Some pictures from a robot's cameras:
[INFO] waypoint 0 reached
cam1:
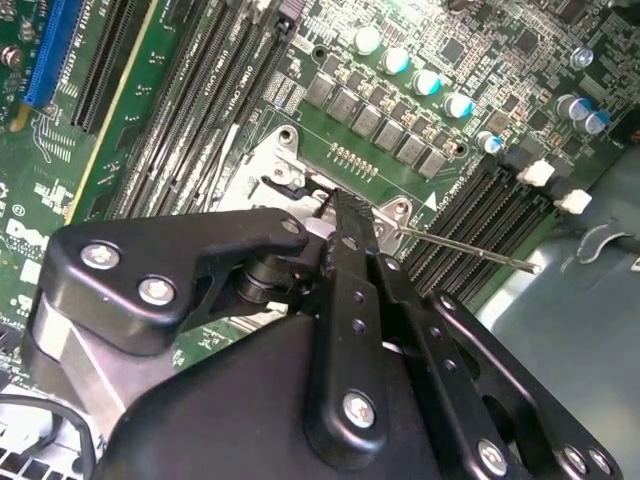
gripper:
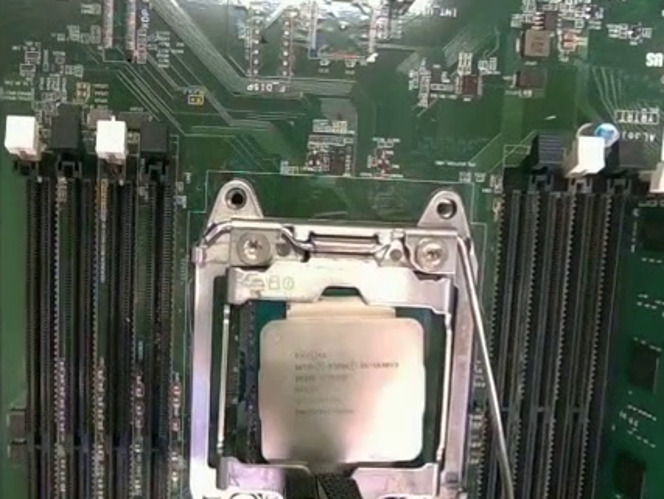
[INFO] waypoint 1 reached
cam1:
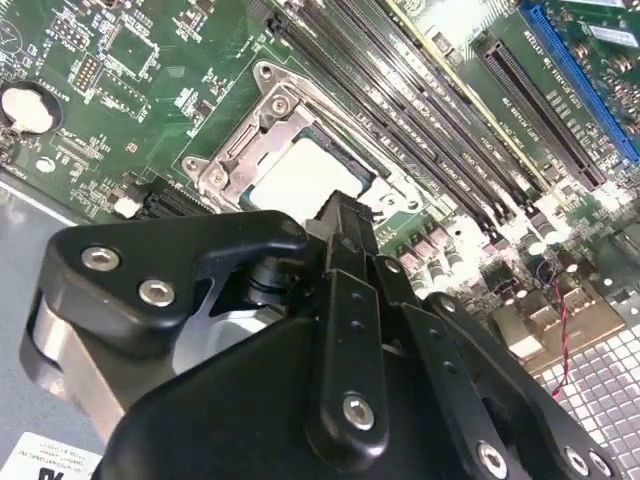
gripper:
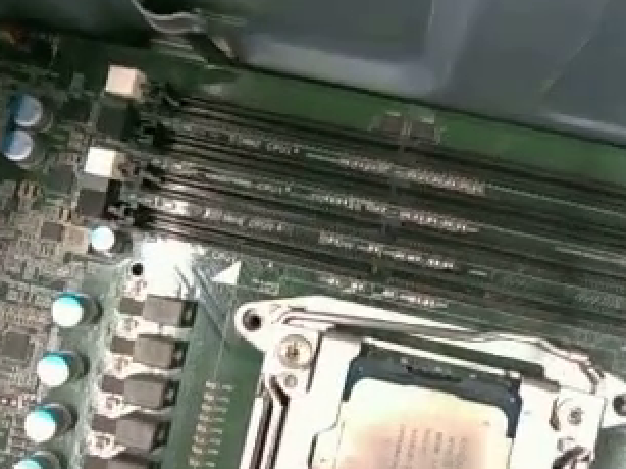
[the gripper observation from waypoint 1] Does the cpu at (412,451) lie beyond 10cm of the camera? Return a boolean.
true
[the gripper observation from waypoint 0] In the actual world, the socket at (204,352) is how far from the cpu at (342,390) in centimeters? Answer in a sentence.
Between the socket at (204,352) and the cpu at (342,390), the distance is 3.8cm.
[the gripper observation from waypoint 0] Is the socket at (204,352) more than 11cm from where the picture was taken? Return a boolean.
true
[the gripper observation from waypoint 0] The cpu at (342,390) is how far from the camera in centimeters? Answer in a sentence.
In camera coordinates, the cpu at (342,390) has a depth of 16.3cm.
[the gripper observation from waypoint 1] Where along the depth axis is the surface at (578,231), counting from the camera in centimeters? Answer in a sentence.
The surface at (578,231) lies at roughly 20.1cm from the camera.
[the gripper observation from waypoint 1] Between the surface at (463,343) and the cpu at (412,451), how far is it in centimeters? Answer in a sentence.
A straight line from the cpu at (412,451) to the surface at (463,343) would be 3.0cm long.
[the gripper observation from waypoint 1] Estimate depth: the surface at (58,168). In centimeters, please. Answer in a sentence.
The depth at the surface at (58,168) is 21.4cm.
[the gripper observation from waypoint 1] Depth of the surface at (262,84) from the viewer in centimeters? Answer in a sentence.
The camera's distance to the surface at (262,84) comes out to 21.2cm.
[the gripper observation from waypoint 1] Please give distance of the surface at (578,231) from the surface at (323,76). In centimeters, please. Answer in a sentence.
From the surface at (578,231) to the surface at (323,76) it is 7.6cm.
